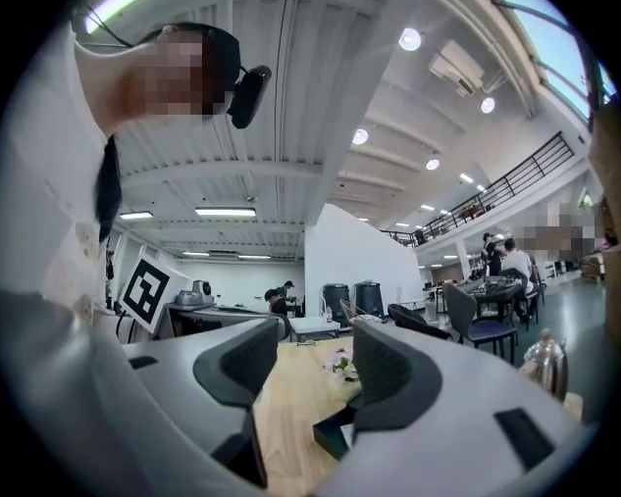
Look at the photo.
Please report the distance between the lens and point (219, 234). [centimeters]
399.8 centimeters.
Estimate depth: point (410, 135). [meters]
Somewhere near 3.822 meters.
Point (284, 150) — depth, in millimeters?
1660 millimeters, roughly.
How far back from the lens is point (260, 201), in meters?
Around 2.671 meters.
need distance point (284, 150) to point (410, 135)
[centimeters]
Just about 515.7 centimeters.
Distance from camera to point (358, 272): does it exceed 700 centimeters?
No
